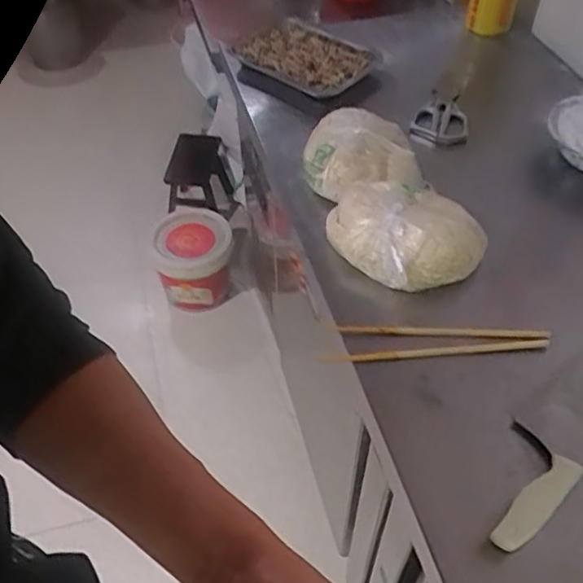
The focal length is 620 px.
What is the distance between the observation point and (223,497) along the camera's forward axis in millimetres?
389

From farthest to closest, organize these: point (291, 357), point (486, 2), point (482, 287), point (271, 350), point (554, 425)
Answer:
point (271, 350) → point (291, 357) → point (486, 2) → point (482, 287) → point (554, 425)

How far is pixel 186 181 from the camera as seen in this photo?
6.089ft

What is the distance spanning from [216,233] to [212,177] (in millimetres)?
301

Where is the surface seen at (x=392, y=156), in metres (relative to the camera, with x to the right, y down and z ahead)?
(0.133, -0.177, 0.811)

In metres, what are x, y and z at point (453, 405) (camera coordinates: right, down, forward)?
(0.174, 0.123, 0.665)

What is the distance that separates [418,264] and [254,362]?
1.017 meters

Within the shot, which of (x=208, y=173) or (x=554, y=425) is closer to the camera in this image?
(x=554, y=425)

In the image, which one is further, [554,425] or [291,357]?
[291,357]

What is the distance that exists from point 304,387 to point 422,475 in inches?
27.19

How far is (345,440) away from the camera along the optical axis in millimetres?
1213

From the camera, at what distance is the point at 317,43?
1037 mm

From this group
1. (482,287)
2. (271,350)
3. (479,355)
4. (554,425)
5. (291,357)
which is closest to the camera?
(554,425)

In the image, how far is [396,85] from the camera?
1.029 m

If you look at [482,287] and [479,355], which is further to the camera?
[482,287]

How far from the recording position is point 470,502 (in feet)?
1.999

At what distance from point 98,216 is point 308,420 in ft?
3.970

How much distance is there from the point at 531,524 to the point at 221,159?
149.0cm

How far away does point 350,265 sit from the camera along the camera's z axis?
2.540 feet

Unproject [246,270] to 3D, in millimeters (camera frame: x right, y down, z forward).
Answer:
(-134, -61, 1829)

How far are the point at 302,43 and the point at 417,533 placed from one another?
80.3 cm

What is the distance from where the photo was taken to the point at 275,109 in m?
0.974

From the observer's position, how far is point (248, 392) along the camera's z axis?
5.475 ft
